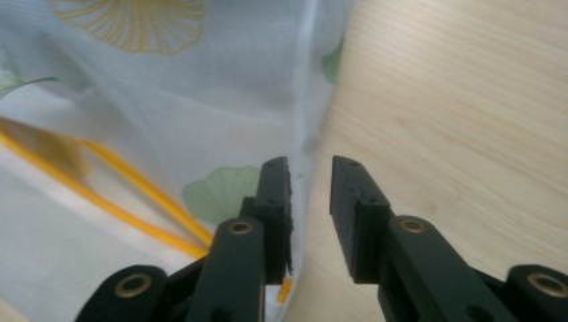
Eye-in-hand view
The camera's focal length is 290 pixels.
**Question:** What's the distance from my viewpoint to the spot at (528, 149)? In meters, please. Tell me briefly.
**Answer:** The distance from the camera to the spot at (528, 149) is 0.198 m.

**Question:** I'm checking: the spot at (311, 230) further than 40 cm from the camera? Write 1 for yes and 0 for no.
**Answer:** 0

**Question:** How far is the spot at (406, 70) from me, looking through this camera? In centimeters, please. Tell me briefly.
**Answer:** Looking through the camera, the spot at (406, 70) is about 22.0 cm away.

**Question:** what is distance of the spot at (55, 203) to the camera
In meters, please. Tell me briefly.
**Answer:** The spot at (55, 203) is at a depth of 0.179 m.

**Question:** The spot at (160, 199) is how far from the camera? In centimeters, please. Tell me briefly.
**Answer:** From the viewpoint of this photo, the spot at (160, 199) is 17.9 cm away.

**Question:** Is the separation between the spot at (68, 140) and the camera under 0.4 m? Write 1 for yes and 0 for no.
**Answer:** 1

